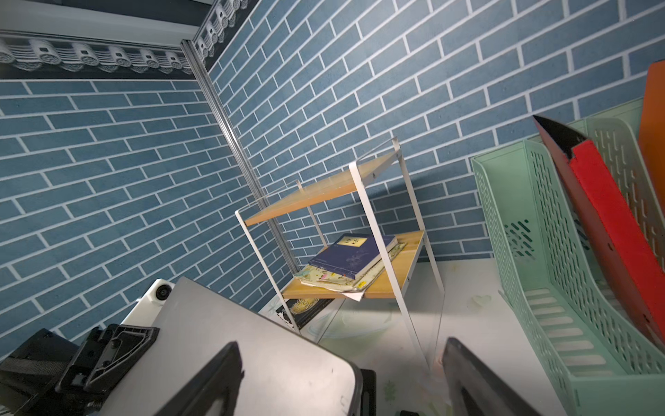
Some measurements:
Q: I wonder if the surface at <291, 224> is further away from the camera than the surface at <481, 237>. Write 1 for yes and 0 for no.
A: 1
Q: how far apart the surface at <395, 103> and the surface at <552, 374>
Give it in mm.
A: 562
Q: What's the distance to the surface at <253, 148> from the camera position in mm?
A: 970
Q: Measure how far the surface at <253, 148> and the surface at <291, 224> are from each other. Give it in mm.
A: 333
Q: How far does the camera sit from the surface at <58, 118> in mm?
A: 602
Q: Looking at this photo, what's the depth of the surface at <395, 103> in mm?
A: 600
